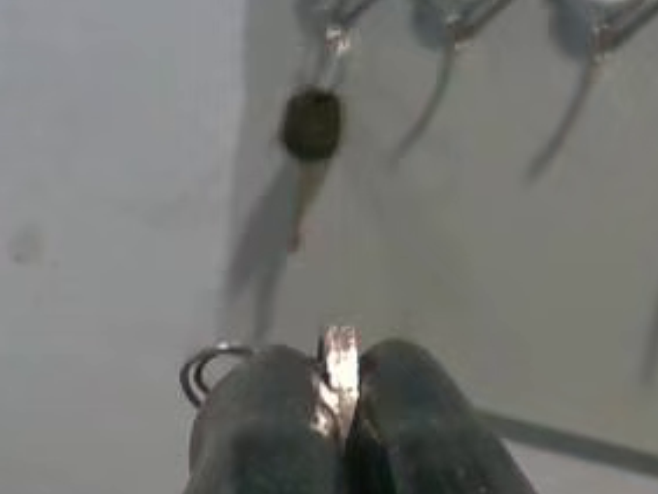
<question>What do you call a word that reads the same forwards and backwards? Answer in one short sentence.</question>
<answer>It is called a palindrome.</answer>
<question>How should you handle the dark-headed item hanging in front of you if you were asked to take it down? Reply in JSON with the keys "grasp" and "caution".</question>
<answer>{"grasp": "Pinch the dark head gently between both fingers once they are free", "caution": "Lift it clear of the hook before pulling away, and avoid bumping the neighbouring hooks"}</answer>
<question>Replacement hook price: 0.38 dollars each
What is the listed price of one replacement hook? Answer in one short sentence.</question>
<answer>One replacement hook costs 0.38 dollars.</answer>
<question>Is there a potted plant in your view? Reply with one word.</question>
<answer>No</answer>
<question>What's the camera depth reading for the point at (325,376)? Measure in m. No need to be exact.</question>
<answer>The depth is 0.09m.</answer>
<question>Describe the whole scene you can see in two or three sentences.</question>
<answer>A row of metal hooks runs along the top of a plain pale grey surface, and a small item with a dark head and a narrow tapering end, which looks like a key, hangs from one of them. At the bottom, my two dark, rounded gripper fingers have a shiny metal piece between them, with thin metal rings beside the left finger. The picture is blurry, and shadows fall across the surface.</answer>
<question>Can you tell how far the dark-headed key at (309,129) is from the camera? Measure in m. No need to be exact.</question>
<answer>Its depth is about 0.44m.</answer>
